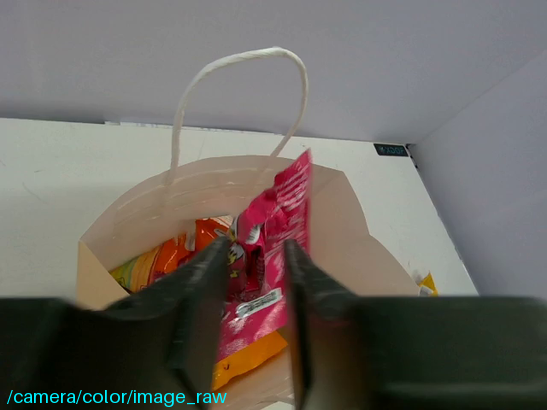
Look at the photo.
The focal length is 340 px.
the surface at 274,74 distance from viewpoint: 20.2 inches.
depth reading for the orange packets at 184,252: 11.3 inches.
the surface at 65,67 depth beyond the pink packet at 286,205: 10.4 inches.
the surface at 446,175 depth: 31.5 inches.
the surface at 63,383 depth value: 1.5 inches.
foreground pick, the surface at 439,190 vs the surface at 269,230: The surface at 269,230.
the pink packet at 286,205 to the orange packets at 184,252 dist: 6.3 inches.
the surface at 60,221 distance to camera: 16.3 inches.
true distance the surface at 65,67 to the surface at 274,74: 11.2 inches.
